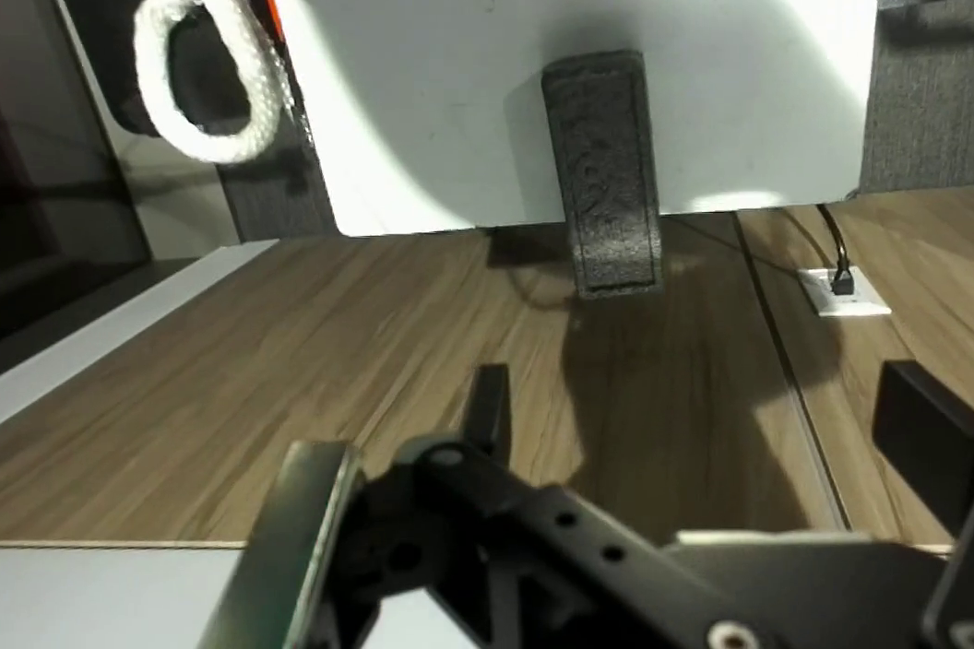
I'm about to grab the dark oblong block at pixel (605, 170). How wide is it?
0.048 meters
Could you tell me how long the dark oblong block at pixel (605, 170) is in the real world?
0.123 meters
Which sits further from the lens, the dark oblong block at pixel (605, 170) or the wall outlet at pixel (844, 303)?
the wall outlet
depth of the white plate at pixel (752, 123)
0.350 meters
